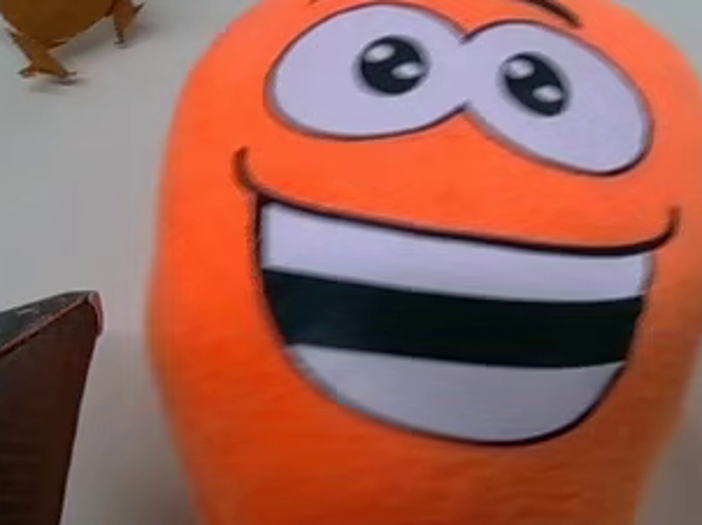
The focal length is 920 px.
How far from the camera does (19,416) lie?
0.078 metres

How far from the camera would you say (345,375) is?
0.085 meters

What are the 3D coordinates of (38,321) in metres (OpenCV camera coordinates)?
(-0.029, 0.006, 0.085)

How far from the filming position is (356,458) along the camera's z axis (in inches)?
3.25

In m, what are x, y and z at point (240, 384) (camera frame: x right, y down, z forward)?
(-0.010, 0.011, 0.087)

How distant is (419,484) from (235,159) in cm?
3.8

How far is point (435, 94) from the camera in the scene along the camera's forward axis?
0.098 m

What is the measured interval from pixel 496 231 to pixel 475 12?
3.0 cm

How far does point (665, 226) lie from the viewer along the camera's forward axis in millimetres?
98

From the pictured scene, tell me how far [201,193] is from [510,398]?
0.123ft

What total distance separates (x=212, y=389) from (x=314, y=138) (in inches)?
1.09

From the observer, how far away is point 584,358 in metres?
0.088

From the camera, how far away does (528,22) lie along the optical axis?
0.347 ft

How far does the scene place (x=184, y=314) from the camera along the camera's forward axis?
9.1 centimetres

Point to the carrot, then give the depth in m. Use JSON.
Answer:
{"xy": [445, 335], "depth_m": 0.086}
